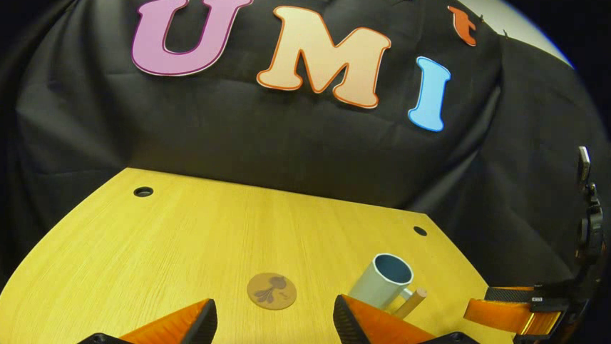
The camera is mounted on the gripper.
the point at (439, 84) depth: 630 millimetres
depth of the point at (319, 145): 660 millimetres
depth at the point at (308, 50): 530 millimetres
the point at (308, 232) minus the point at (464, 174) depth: -262 millimetres
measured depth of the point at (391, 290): 272 millimetres
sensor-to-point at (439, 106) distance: 662 millimetres
